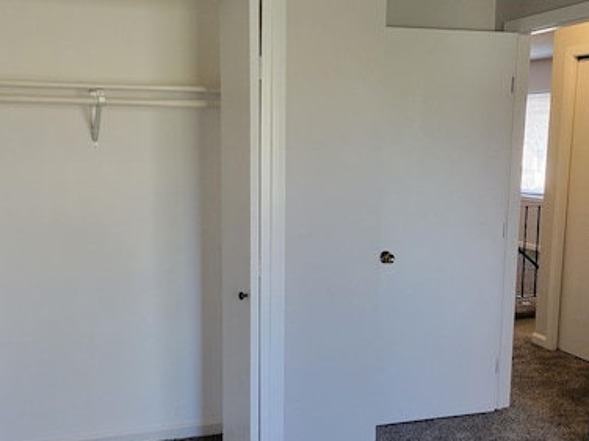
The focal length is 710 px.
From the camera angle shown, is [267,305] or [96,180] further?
[96,180]

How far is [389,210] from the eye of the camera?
12.4 feet

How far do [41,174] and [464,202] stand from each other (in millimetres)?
2201

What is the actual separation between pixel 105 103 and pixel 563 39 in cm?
334

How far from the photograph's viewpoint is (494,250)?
402 centimetres

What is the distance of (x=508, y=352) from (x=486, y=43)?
5.79 feet

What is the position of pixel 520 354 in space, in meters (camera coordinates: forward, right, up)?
(5.17, 1.67, -0.99)

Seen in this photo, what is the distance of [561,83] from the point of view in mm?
5145

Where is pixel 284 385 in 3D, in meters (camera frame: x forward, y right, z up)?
(3.05, -0.04, -0.72)

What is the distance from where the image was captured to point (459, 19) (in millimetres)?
3996

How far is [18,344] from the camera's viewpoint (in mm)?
3430

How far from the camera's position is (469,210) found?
3938 mm

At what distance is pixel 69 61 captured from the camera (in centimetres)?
336

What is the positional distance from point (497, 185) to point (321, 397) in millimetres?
1650

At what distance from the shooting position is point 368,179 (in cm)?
311

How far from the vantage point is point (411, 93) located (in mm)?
3763

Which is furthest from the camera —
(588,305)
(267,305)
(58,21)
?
(588,305)

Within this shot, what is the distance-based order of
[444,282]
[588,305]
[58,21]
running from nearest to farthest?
[58,21] → [444,282] → [588,305]

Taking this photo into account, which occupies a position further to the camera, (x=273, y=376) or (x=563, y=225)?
(x=563, y=225)

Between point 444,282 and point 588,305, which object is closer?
point 444,282

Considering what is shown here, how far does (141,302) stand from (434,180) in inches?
66.1

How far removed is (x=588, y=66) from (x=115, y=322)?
363 centimetres

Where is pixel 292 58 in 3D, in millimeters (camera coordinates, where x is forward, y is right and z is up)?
(2910, -9, 651)
